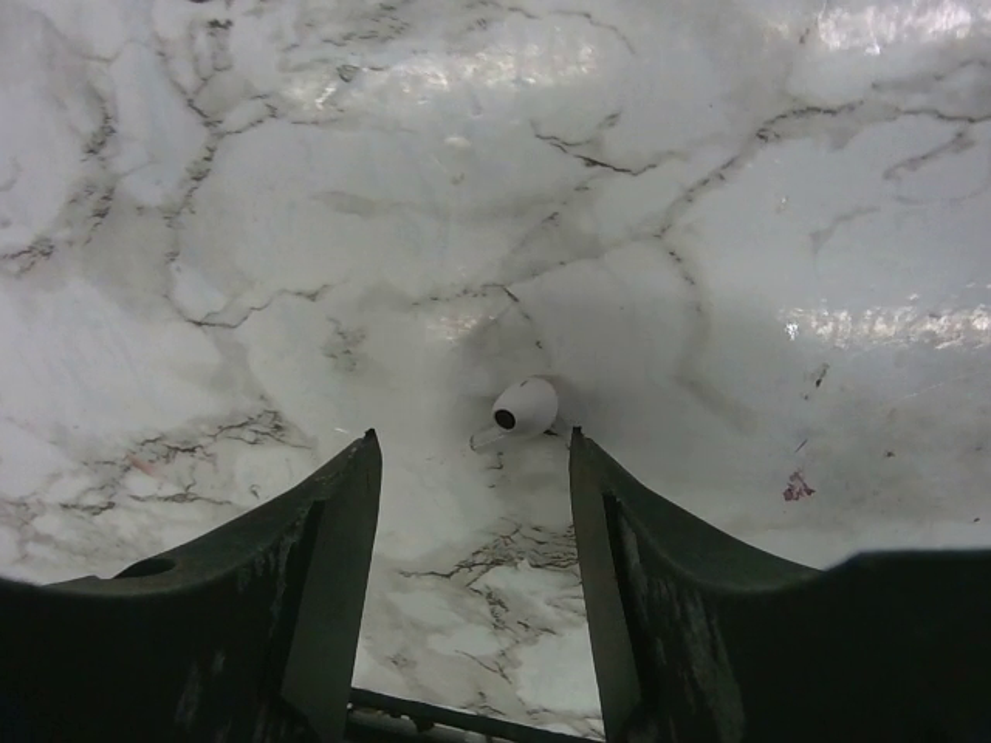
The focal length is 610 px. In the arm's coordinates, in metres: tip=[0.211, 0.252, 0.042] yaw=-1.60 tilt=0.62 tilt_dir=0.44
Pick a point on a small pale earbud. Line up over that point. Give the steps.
Small pale earbud: at (524, 410)
Going straight down, the gripper lands at: (490, 434)
Error right in the image ≈ 0.008 m
Error up in the image ≈ 0.006 m
Image right, in the arm's axes = (cos(yaw), sin(yaw)) = (cos(-1.60), sin(-1.60)) = (-0.029, -1.000)
Image up, in the arm's axes = (-sin(yaw), cos(yaw)) = (1.000, -0.029)
Move = error right * image right + error up * image up = 0.008 * (-0.029, -1.000) + 0.006 * (1.000, -0.029) = (0.006, -0.008) m
Goal = tip + move = (0.211, 0.252) + (0.006, -0.008) = (0.217, 0.244) m
Distance to move = sqrt(0.006^2 + (-0.008)^2) = 0.010 m
Lined up before the move (within 0.02 m)? 0.010 < 0.02, so yes
